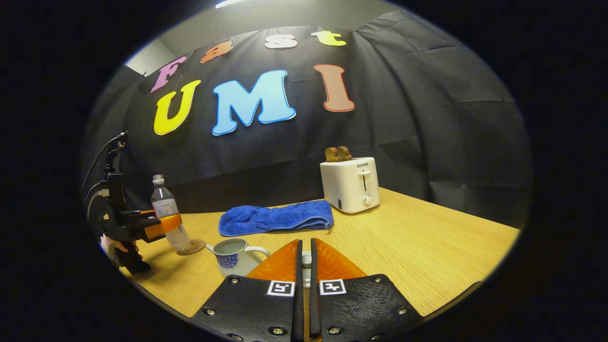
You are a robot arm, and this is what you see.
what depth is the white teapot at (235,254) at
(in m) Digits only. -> 0.16
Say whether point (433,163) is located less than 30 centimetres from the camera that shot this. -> no
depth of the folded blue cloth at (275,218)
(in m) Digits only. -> 0.40
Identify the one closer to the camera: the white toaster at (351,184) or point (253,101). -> white toaster at (351,184)
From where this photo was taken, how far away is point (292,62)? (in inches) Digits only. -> 23
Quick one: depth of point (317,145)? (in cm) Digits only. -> 62
